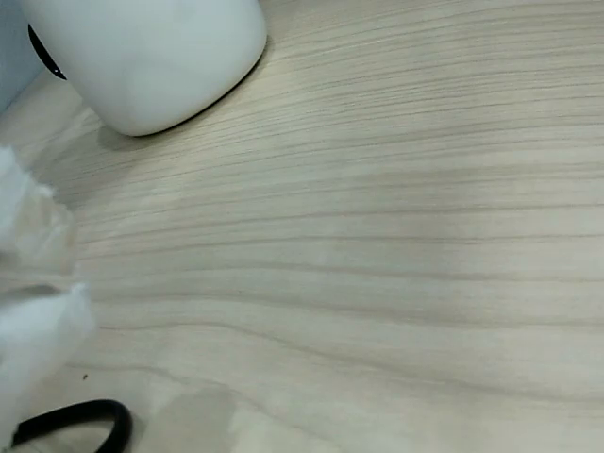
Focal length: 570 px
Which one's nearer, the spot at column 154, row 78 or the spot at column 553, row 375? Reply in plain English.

It's the spot at column 553, row 375.

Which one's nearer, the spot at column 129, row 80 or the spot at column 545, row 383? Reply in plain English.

It's the spot at column 545, row 383.

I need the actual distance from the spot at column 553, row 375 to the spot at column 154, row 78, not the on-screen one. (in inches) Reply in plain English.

About 6.5 in.

